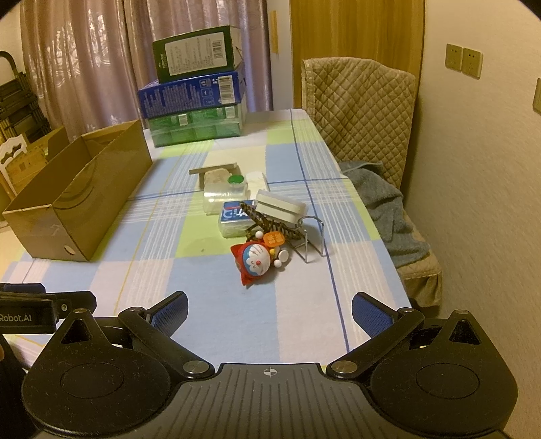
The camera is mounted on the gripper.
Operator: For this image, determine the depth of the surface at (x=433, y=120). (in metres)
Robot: The camera is 0.707 m from the surface at (x=433, y=120).
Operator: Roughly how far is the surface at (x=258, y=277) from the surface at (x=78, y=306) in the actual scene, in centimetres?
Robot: Close to 21.9 cm.
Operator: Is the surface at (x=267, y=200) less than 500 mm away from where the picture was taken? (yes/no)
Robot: yes
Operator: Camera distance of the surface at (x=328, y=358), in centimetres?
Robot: 24.0 cm, roughly.
